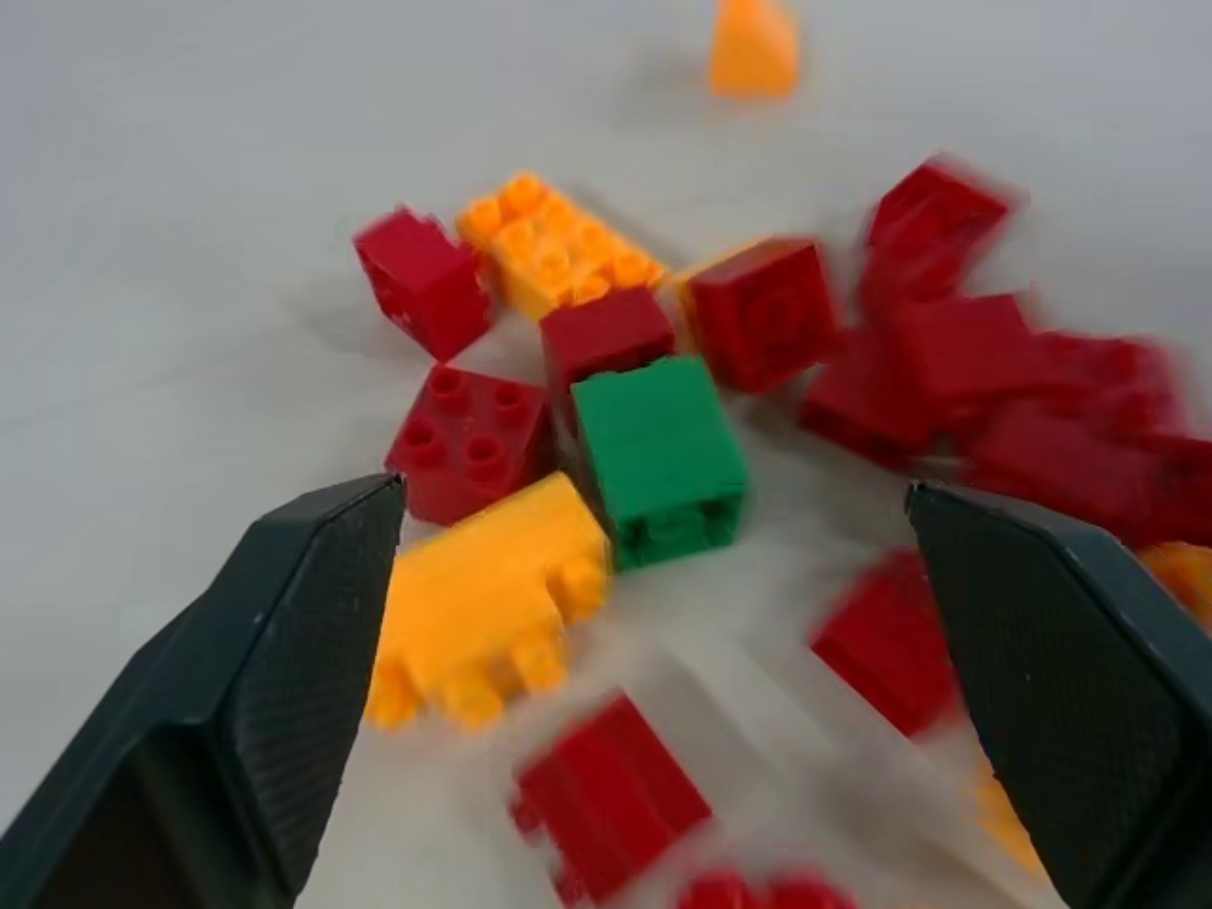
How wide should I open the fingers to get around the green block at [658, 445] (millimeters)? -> The breadth of the green block at [658, 445] is about 32 millimeters.
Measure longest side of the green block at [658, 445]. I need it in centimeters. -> Measured end to end, the green block at [658, 445] is approximately 4.6 centimeters.
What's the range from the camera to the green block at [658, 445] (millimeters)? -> From the viewpoint of this photo, the green block at [658, 445] is 172 millimeters away.
